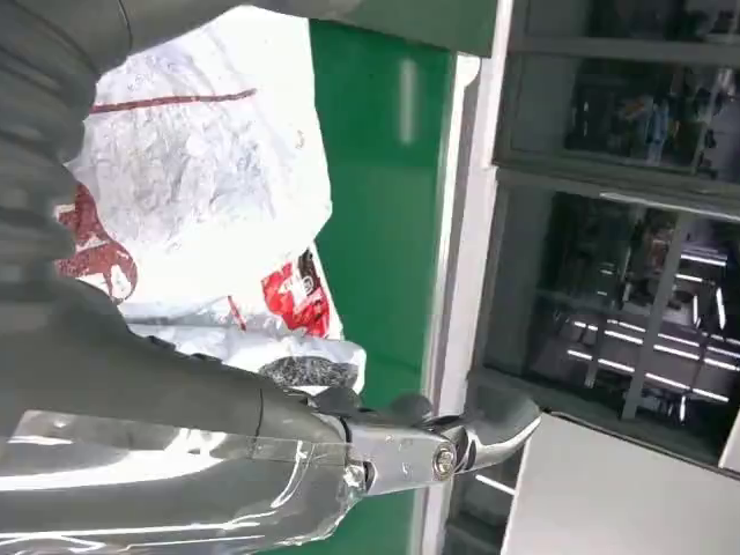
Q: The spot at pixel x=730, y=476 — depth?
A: 224.3 cm
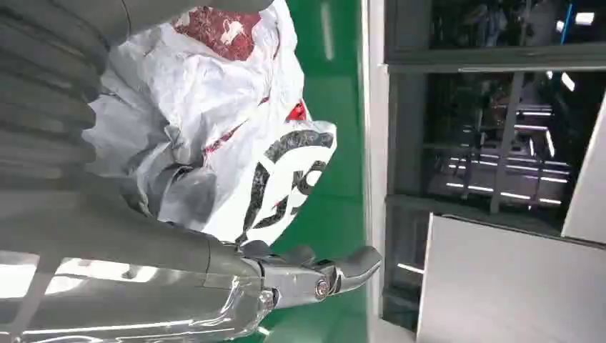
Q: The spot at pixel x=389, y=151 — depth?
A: 282.6 cm
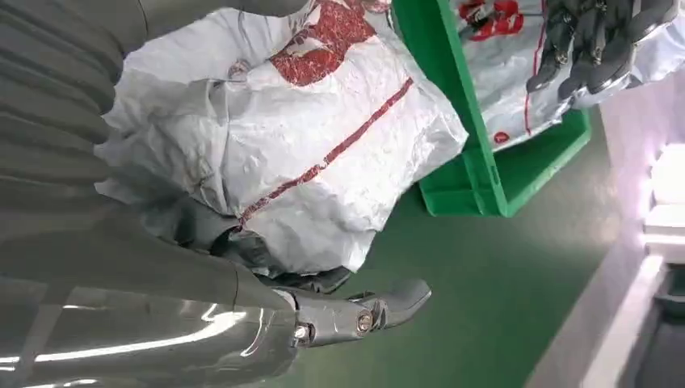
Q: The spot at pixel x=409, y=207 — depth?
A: 45.8 cm
